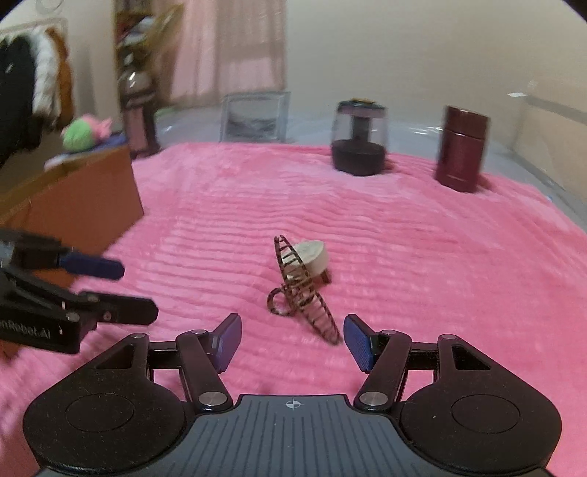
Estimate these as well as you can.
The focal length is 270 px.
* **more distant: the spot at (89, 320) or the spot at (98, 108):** spot at (98, 108)
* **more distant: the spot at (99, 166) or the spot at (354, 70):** spot at (354, 70)
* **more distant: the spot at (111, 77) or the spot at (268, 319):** spot at (111, 77)
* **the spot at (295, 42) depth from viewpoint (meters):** 1.029
